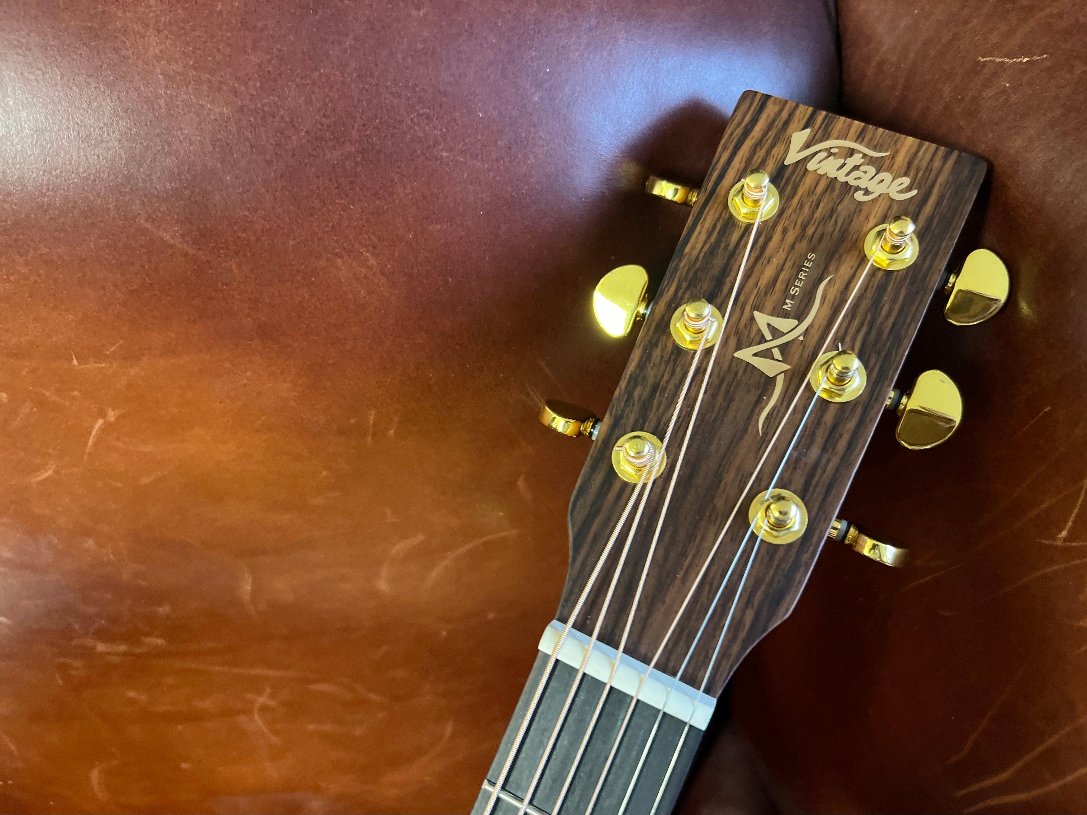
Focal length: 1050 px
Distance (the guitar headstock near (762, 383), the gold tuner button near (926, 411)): 0.04 meters.
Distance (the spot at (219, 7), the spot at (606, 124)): 0.11 meters.
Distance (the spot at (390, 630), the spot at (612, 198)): 0.16 meters.
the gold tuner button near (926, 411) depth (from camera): 0.27 meters.
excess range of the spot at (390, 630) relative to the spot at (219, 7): 0.07 meters.
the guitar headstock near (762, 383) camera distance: 0.27 meters.
